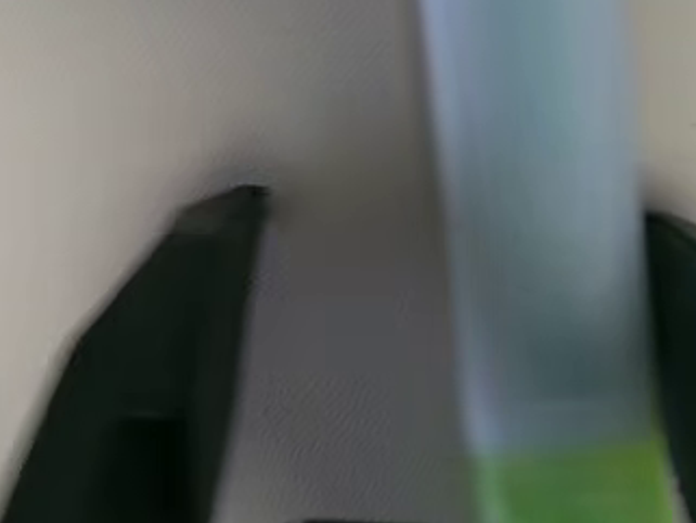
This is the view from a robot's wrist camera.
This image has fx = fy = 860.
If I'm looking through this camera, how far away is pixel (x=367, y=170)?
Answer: approx. 10.9 cm
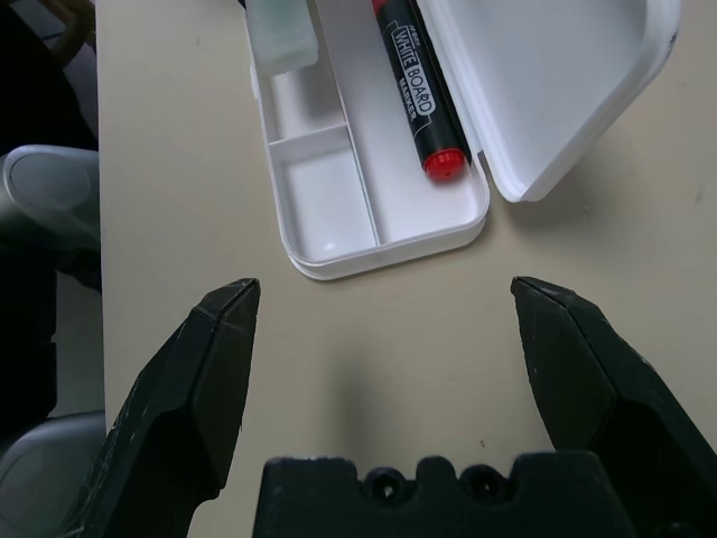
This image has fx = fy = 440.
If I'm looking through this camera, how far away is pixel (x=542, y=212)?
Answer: approx. 18.3 cm
